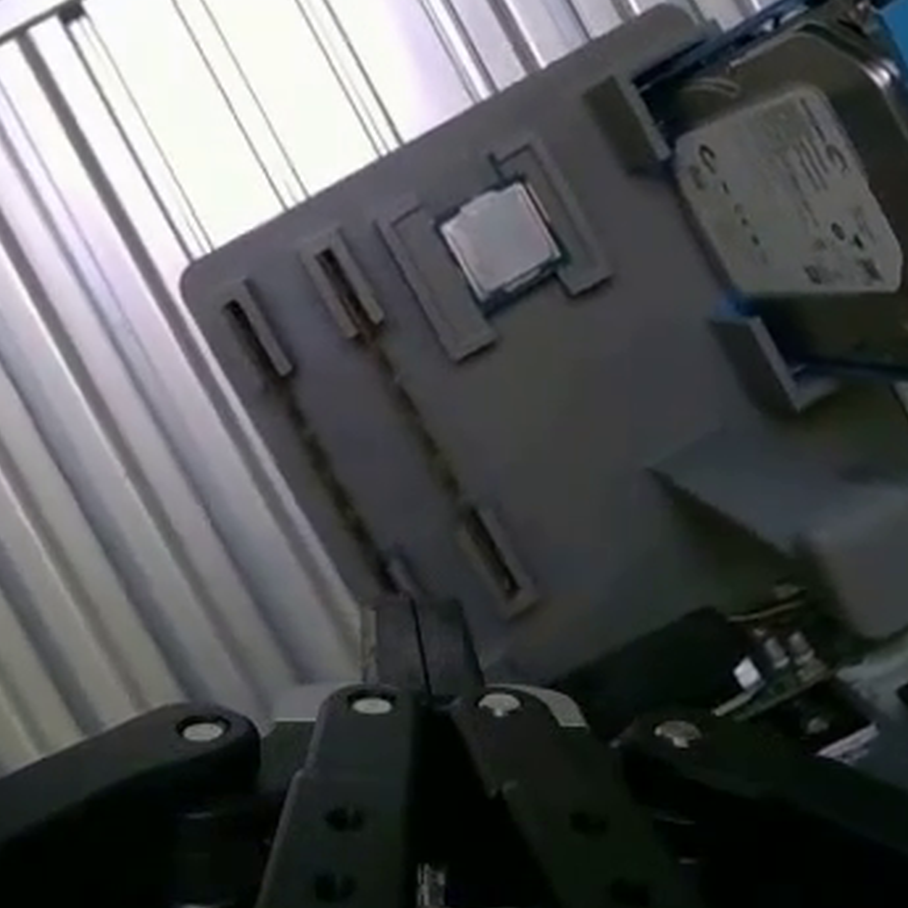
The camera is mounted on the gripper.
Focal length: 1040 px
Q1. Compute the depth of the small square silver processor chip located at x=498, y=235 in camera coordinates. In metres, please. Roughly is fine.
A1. Close to 0.36 m.

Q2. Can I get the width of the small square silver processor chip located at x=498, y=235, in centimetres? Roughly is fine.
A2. Just about 3 cm.

